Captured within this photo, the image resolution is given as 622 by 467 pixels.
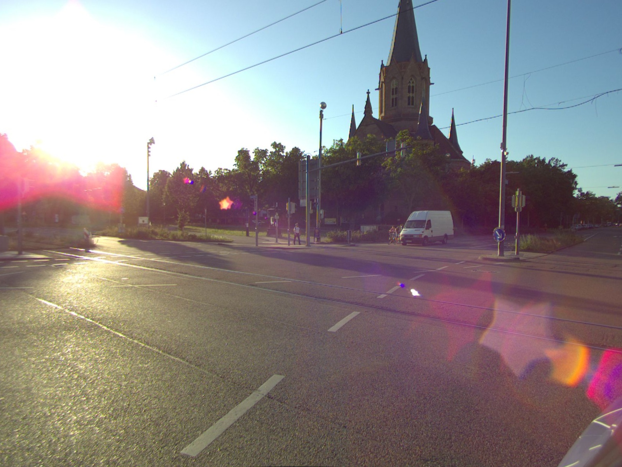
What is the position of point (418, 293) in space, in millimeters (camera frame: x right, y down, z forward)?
(2308, 1251, 8465)

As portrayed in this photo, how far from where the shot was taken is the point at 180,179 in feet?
122

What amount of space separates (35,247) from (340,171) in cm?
4425

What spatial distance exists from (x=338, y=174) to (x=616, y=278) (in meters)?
48.9

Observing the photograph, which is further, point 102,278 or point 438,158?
point 438,158

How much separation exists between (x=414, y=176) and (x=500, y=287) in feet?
125

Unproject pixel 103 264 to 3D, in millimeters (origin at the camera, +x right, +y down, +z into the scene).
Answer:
(-6715, 964, 12244)

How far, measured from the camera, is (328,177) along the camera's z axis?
6309 cm

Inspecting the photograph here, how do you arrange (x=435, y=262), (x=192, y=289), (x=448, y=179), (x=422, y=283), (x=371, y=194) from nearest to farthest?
(x=192, y=289) < (x=422, y=283) < (x=435, y=262) < (x=448, y=179) < (x=371, y=194)

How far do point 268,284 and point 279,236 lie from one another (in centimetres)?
2989

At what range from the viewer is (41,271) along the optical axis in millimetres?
10184

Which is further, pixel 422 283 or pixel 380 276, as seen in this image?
pixel 380 276

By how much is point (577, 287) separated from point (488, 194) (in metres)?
60.2

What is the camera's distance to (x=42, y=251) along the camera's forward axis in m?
16.2

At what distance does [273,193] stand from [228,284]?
6439cm

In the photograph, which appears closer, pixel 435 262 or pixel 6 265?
pixel 6 265

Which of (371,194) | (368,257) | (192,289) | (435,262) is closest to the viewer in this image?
(192,289)

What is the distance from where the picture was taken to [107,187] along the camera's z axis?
4511cm

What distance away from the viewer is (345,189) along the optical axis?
190 ft

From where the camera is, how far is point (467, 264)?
1477cm

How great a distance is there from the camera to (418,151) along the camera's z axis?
44.8 m

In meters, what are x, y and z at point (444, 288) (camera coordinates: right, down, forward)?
(3.09, 1.23, 9.11)

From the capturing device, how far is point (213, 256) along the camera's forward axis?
15.7 m
